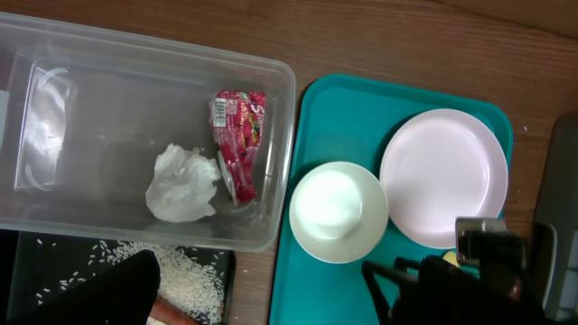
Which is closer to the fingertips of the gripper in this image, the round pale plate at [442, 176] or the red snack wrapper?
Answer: red snack wrapper
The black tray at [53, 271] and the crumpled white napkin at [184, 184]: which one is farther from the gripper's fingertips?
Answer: black tray
